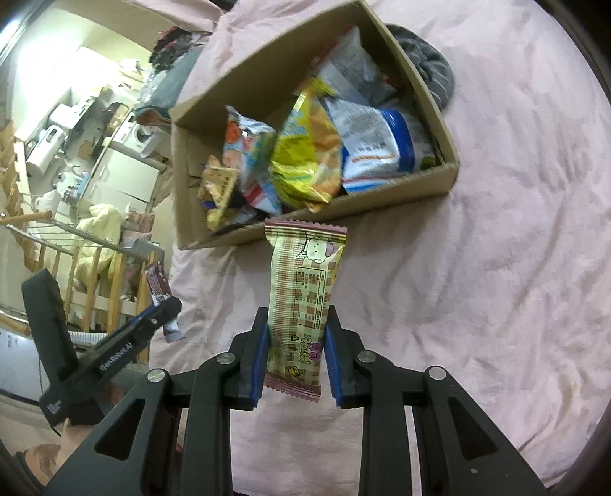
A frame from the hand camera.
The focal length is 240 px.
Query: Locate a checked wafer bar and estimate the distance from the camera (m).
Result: (302,300), 0.103 m
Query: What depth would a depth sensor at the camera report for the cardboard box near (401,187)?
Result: approximately 0.133 m
